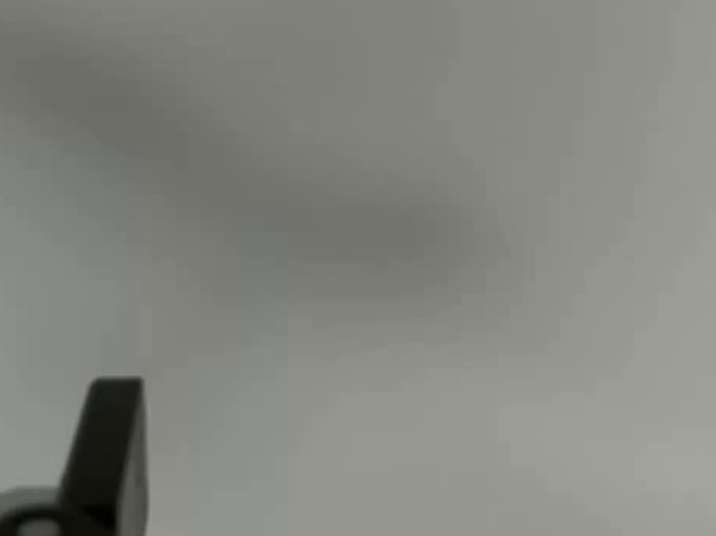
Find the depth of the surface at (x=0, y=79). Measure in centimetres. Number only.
25.1
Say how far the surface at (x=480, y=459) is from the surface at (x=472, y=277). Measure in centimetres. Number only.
5.2
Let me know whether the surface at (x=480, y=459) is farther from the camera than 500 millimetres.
Nope
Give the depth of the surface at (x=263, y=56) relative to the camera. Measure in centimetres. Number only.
25.9
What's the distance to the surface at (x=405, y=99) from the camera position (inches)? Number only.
10.6
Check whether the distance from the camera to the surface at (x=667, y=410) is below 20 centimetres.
Nope
